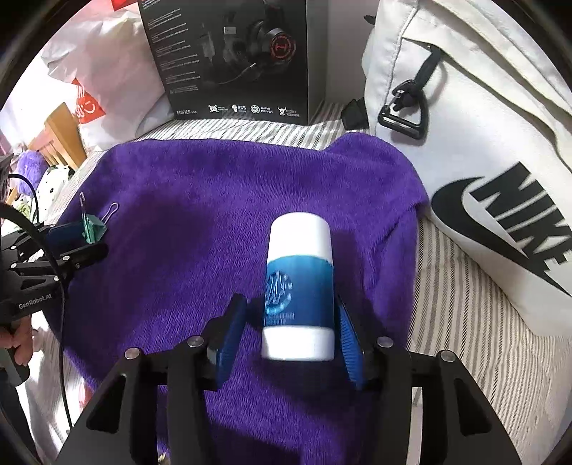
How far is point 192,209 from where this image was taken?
0.17 metres

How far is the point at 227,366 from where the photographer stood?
7.7 cm

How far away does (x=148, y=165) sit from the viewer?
0.19 meters

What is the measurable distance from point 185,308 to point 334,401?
0.358ft

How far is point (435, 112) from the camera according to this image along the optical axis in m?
0.09

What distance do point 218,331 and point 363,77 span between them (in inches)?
12.34

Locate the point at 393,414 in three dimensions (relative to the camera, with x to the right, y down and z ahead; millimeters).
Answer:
(29, 48, 43)

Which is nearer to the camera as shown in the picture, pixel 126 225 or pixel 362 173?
pixel 362 173

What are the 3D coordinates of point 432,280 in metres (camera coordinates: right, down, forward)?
(0.102, 0.026, 0.135)

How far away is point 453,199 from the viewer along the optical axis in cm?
11.4

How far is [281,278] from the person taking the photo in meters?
0.10

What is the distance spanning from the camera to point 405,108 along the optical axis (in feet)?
0.35

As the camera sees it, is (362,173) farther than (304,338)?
Yes

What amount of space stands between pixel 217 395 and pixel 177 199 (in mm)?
160

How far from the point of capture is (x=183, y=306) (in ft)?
0.43

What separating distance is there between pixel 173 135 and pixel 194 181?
137mm

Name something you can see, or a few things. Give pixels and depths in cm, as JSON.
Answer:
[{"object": "white-and-blue tube", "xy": [299, 286], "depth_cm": 9.9}]

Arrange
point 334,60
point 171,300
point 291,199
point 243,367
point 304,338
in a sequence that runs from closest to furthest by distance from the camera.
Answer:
point 304,338 → point 243,367 → point 171,300 → point 291,199 → point 334,60
